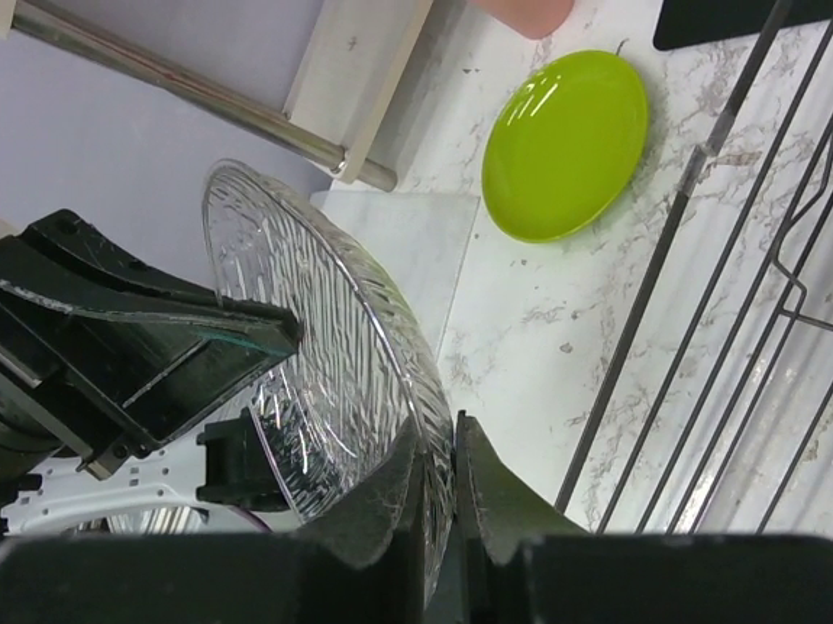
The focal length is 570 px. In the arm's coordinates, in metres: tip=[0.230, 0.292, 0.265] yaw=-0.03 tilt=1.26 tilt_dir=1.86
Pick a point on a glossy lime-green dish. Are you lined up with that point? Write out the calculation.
Glossy lime-green dish: pixel (565, 142)
Spot straight below the gripper: (756, 465)
Offset right in the image ≈ -0.102 m
Offset up in the image ≈ 0.254 m
Image right, in the arm's axes = (cos(yaw), sin(yaw)) = (cos(-0.03), sin(-0.03)) = (1.000, -0.030)
Image up, in the arm's axes = (-sin(yaw), cos(yaw)) = (0.030, 1.000)
Move = offset right × image right + offset up × image up = -0.102 × (1.000, -0.030) + 0.254 × (0.030, 1.000) = (-0.094, 0.257) m
Goal = tip + move = (0.230, 0.292) + (-0.094, 0.257) = (0.136, 0.549) m
Length of the move = √((-0.094)² + 0.257²) = 0.274 m
Lined up (within 0.02 m)? 0.274 ≥ 0.02, so no
